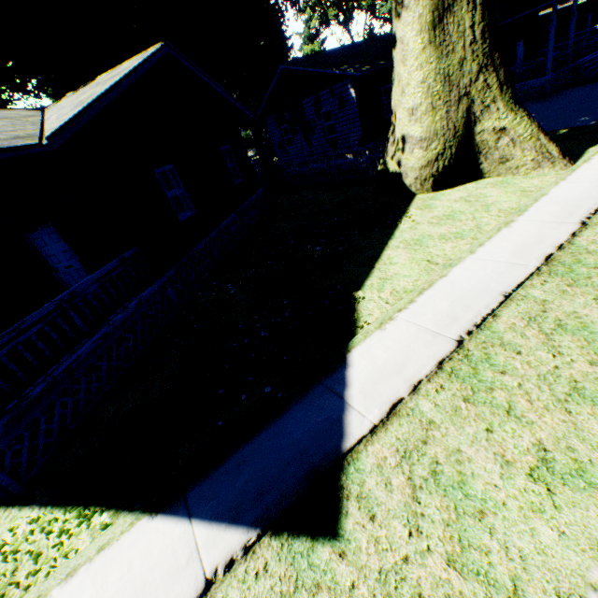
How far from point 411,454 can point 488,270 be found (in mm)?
3822

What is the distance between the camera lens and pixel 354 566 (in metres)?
2.54

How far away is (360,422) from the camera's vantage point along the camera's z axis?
3.67 metres

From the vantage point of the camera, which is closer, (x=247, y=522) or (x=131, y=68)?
(x=247, y=522)

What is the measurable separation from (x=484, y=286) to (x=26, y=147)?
26.4ft

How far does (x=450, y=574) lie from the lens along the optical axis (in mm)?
2322

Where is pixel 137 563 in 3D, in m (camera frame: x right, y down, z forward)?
(-1.68, 2.77, 3.12)

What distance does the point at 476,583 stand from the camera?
2.24 metres

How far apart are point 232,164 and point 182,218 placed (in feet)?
17.9

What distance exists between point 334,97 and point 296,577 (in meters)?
20.4

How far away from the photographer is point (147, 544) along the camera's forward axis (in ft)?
10.7

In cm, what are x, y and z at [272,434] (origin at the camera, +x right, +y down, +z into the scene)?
(-35, 178, 394)

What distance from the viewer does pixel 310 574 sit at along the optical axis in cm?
260

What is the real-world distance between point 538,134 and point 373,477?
1021 centimetres

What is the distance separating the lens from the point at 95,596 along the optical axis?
2994 mm

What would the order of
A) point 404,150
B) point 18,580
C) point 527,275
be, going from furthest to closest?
1. point 404,150
2. point 527,275
3. point 18,580

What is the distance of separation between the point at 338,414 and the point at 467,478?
4.98 ft

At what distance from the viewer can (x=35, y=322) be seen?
8.68 m

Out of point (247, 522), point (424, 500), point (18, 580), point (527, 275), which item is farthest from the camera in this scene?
point (527, 275)

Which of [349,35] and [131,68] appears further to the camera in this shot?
[349,35]

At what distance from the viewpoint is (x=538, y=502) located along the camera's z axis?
2.51 meters

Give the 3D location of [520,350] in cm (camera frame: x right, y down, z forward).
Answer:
(281, 66, 378)
